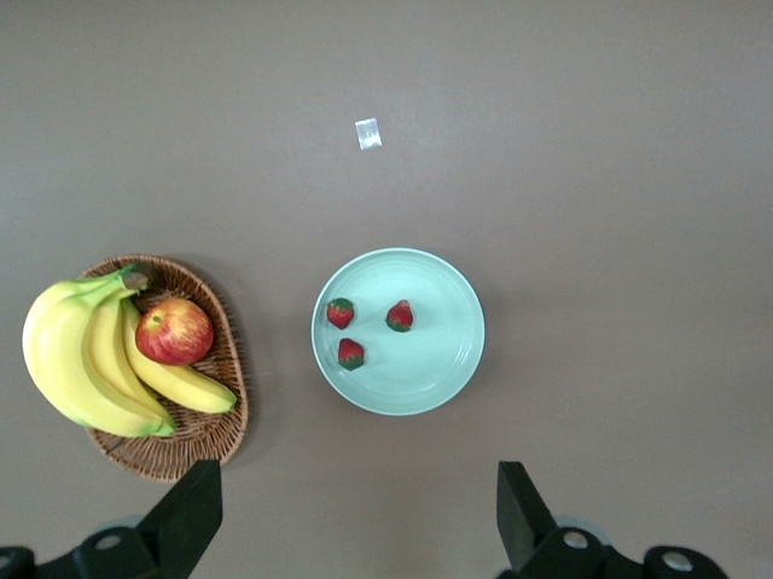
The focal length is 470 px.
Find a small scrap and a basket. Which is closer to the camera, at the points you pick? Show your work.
Small scrap: at (368, 133), depth ≈ 52.0 cm
Basket: at (195, 449), depth ≈ 57.8 cm
Comparison: 52.0 < 57.8
Closer: small scrap
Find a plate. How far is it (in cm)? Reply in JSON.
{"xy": [435, 350], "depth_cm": 55.9}
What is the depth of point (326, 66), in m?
0.509
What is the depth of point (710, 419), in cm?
57.0
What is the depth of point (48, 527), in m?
0.626
